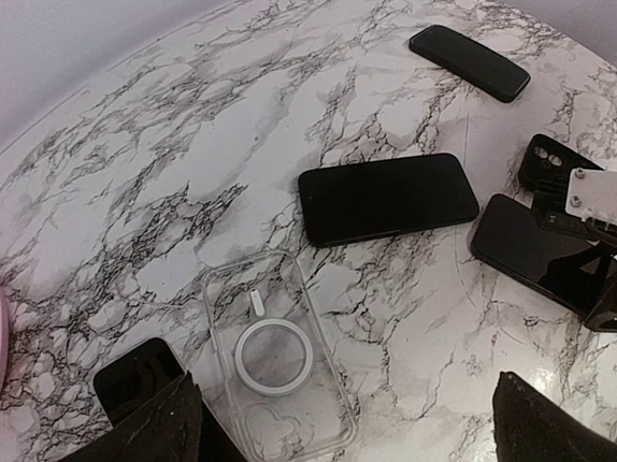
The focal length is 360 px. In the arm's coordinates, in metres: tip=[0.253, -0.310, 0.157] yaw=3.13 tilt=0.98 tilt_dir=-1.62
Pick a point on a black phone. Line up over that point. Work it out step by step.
Black phone: at (148, 367)
Going straight down, the gripper lands at: (339, 407)
Offset right in the picture ≈ -0.135 m
Offset up in the picture ≈ 0.017 m
Picture right, in the arm's axes = (cos(yaw), sin(yaw)) = (cos(3.13), sin(3.13)) = (-1.000, 0.012)
Picture up, in the arm's axes = (-sin(yaw), cos(yaw)) = (-0.012, -1.000)
Move = offset right · picture right + offset up · picture up = -0.135 · (-1.000, 0.012) + 0.017 · (-0.012, -1.000) = (0.135, -0.019) m
Target = tip + move = (0.253, -0.310) + (0.135, -0.019) = (0.388, -0.329) m
Length of the move = √(0.135² + (-0.019)²) = 0.136 m
Lined up already (within 0.02 m)? 0.136 ≥ 0.02, so no
